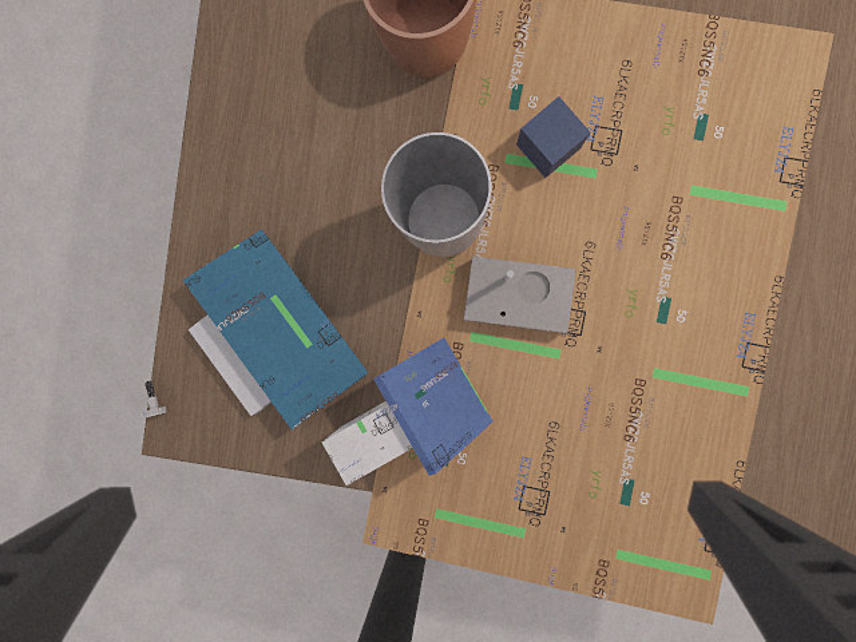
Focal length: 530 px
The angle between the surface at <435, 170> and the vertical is 3°.
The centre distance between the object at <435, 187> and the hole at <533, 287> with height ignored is 10.0 centimetres.
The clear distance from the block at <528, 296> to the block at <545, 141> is 8.0 centimetres.
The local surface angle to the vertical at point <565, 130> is 90°.
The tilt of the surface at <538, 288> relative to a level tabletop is 0°.
